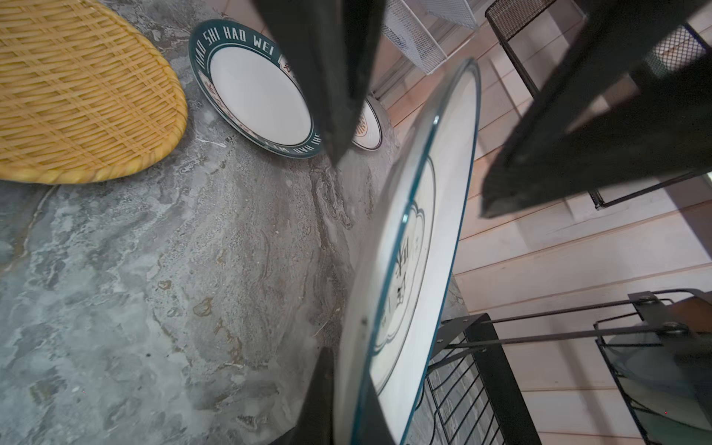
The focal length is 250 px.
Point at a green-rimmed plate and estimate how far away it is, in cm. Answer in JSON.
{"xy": [257, 88], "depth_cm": 35.0}
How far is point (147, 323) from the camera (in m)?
0.177
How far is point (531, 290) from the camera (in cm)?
47.4
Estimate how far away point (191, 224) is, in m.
0.223
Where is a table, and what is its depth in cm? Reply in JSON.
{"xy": [154, 289], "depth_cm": 18.7}
